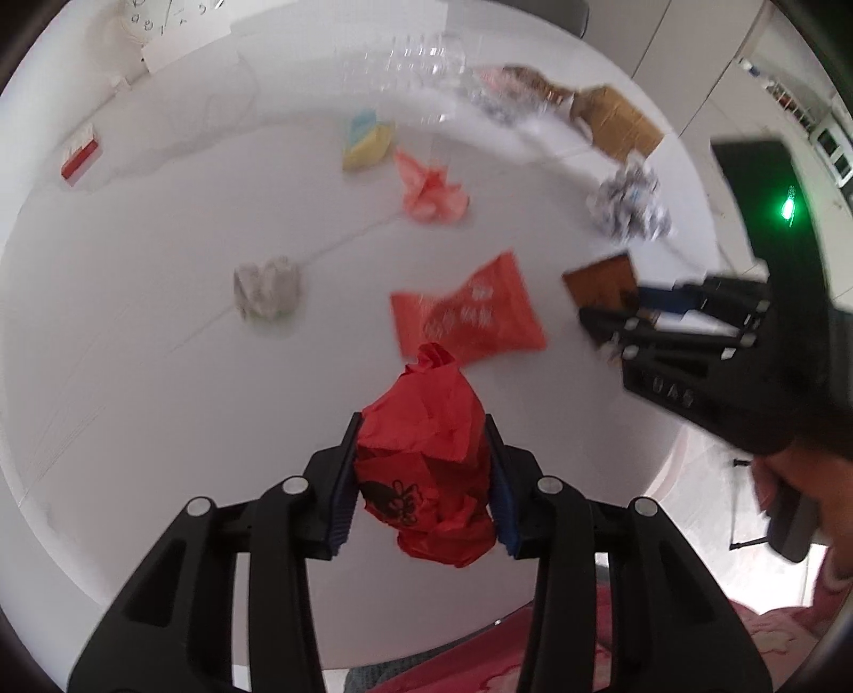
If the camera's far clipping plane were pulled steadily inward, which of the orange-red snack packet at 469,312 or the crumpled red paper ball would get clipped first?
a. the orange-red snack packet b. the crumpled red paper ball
a.

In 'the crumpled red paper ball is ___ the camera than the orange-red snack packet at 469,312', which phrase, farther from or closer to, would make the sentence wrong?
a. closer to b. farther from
b.

